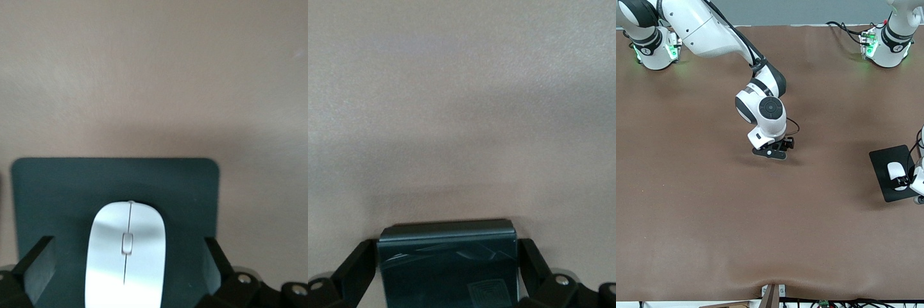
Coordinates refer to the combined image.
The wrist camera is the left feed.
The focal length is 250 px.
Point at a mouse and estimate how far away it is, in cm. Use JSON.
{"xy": [127, 234], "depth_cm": 18.6}
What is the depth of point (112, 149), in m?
0.19
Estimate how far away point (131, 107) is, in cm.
18.9
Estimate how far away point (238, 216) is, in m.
0.20
